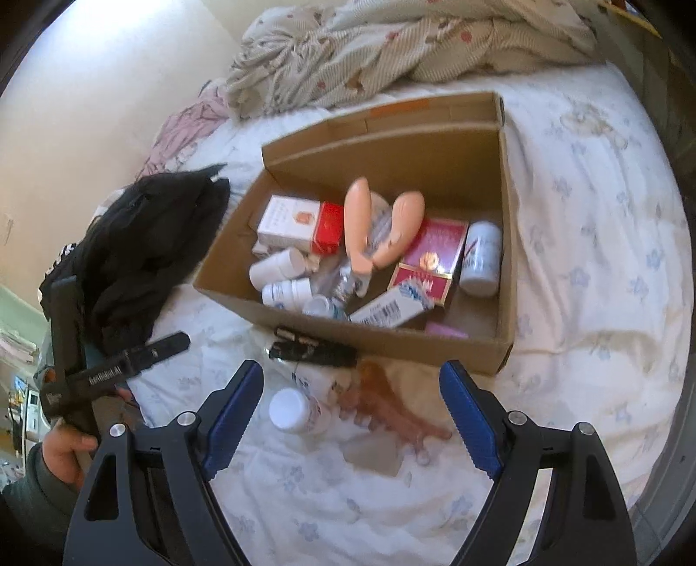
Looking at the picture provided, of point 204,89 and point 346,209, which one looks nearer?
point 346,209

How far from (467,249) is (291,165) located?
0.740ft

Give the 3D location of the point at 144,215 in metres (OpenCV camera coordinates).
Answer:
(-0.405, -0.151, 0.404)

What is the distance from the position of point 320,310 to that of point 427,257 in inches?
4.26

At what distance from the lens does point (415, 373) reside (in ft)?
0.72

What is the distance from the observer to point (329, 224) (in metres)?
0.28

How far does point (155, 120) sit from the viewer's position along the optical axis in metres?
0.96

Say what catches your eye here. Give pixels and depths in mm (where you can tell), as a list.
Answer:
- floral bedsheet (587, 270)
- cardboard box (348, 330): 188 mm
- white pill bottle (295, 411): 197 mm

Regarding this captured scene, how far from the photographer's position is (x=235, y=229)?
288mm

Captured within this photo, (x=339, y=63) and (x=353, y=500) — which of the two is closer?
(x=353, y=500)

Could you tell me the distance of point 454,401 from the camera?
93 millimetres

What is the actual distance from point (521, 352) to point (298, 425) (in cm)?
19.2

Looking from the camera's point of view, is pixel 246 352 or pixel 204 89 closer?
pixel 246 352

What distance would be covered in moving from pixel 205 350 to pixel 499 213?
1.420 feet

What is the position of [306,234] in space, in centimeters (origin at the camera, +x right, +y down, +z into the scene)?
(-4.4, -6.1, 27.8)

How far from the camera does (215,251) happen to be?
0.889 ft

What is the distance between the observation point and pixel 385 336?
17.4 centimetres

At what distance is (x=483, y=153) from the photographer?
19.8cm
